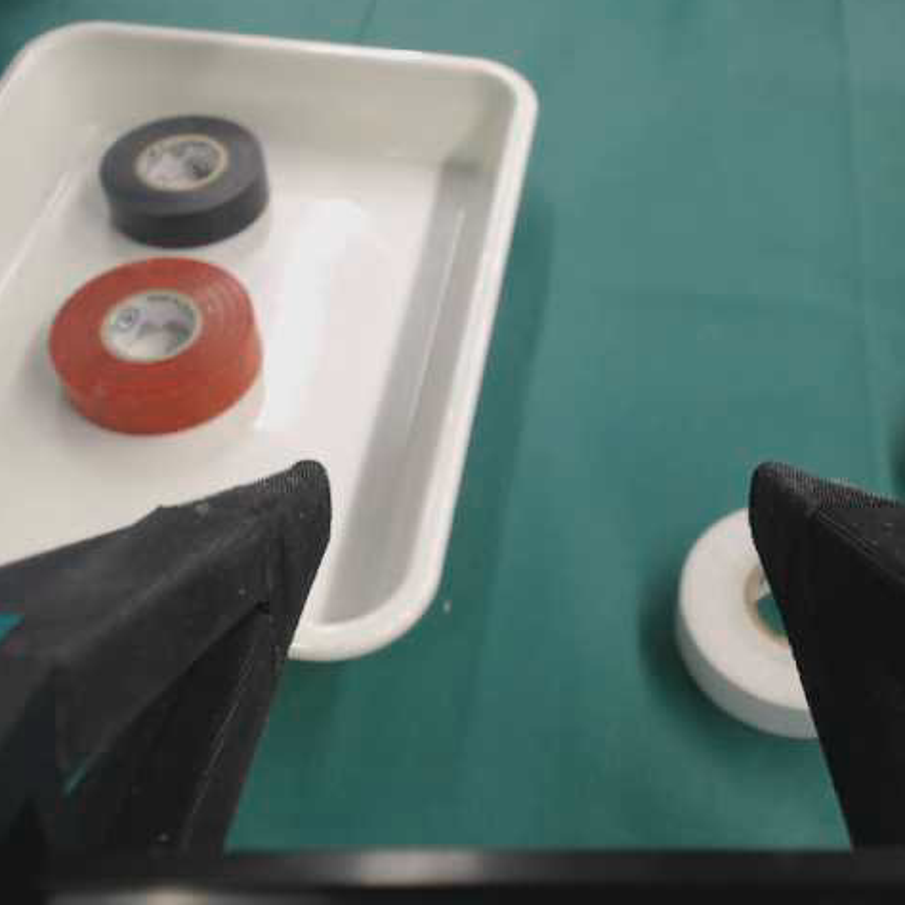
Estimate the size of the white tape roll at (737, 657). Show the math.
Physical size ≈ 6.3 cm
Opposite edges: (698, 538), (762, 731)
Size in the image = √((762 − 698)² + (731 − 538)²) = 203 px
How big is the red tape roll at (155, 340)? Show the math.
Physical size ≈ 7.0 cm
Opposite edges: (59, 370), (255, 321)
Size in the image = √((255 − 59)² + (370 − 321)²) = 202 px
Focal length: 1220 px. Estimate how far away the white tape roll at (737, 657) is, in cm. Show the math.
Depth = focal length × physical size / size in the image = 1220 × 6.3 / 203 = 37.9 cm
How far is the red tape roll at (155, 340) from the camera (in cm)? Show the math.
Depth = focal length × physical size / size in the image = 1220 × 7.0 / 202 = 42.3 cm
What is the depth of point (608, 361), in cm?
46.4
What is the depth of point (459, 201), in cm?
51.9
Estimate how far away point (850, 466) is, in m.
0.435
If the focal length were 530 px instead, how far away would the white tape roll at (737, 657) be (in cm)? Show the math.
Depth = focal length × physical size / size in the image = 530 × 6.3 / 203 = 16.4 cm
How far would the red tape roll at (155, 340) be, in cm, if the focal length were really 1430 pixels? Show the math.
Depth = focal length × physical size / size in the image = 1430 × 7.0 / 202 = 49.6 cm
